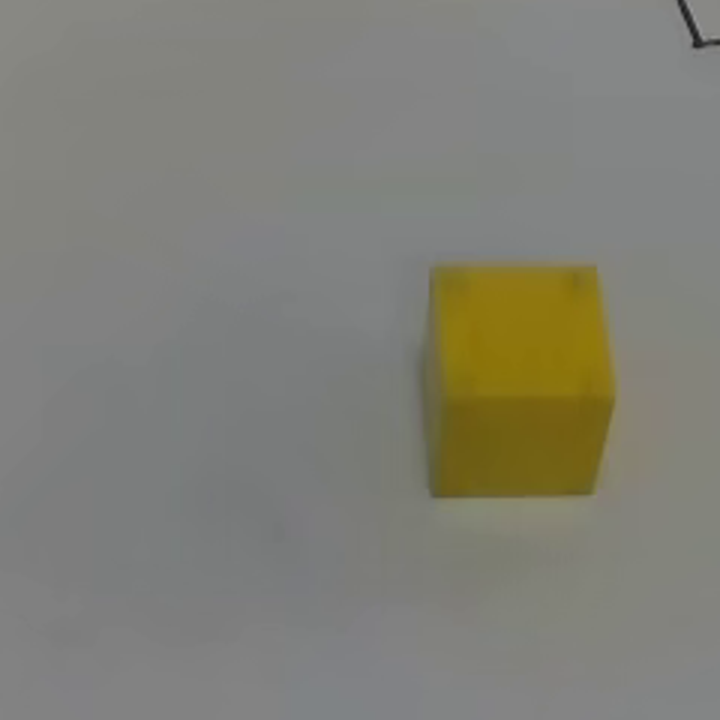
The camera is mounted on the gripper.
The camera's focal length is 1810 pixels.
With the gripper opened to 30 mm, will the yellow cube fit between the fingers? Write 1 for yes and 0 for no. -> 0
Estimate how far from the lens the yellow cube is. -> 412 mm
